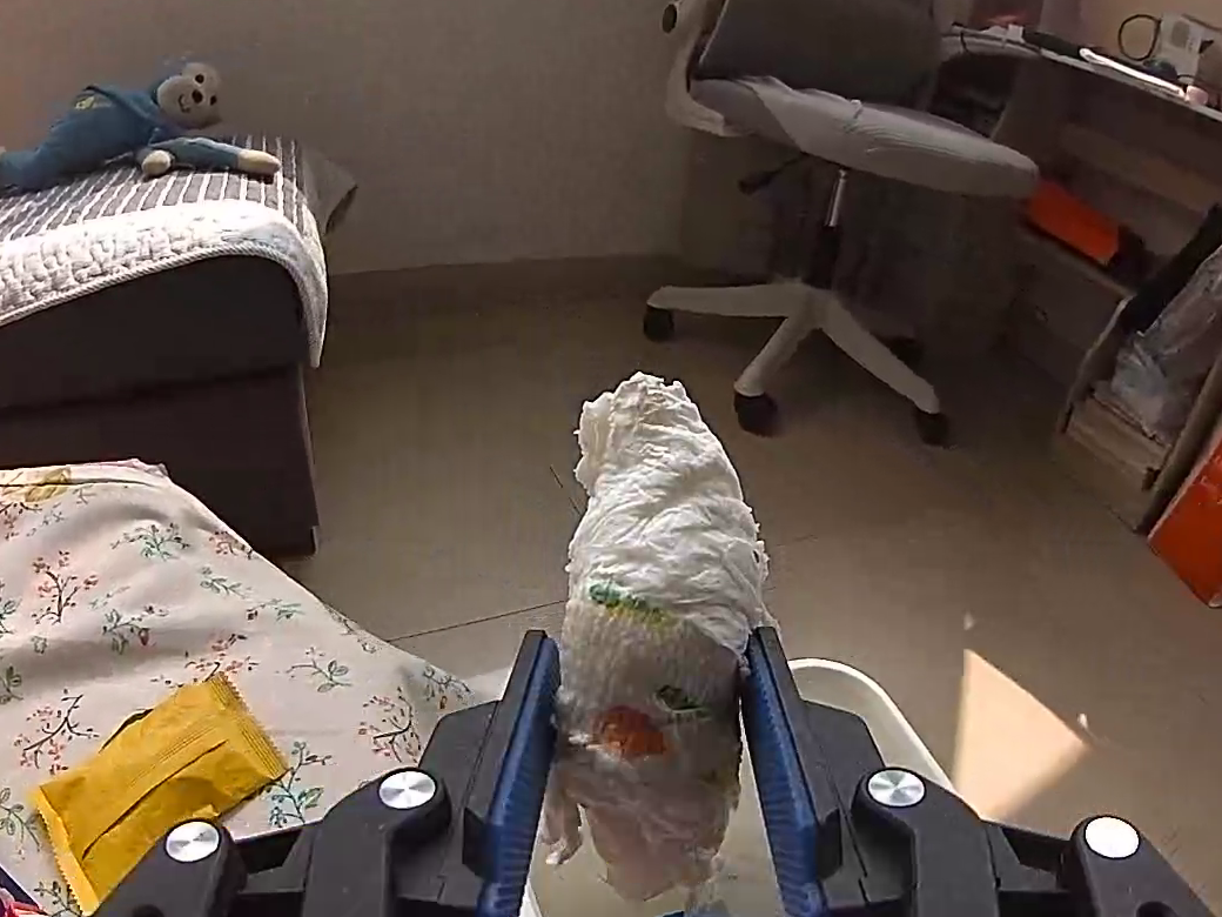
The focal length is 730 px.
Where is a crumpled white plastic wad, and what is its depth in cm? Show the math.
Pixel: (664, 522)
Endpoints: (561, 630), (744, 647)
Apparent size = sqrt((744 - 561)**2 + (647 - 630)**2) = 184 px
Real size ~ 2.7 cm
Distance = focal length * real size / apparent size = 730 * 2.7 / 184 = 10.7 cm
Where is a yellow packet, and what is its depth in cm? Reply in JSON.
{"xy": [153, 787], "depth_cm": 23.9}
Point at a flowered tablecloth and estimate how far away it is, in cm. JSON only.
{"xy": [194, 569], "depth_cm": 38.9}
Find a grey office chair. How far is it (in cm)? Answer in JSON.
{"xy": [828, 134], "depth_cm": 80.8}
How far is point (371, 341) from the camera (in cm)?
115.2
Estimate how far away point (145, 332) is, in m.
0.50
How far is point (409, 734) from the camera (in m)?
0.33
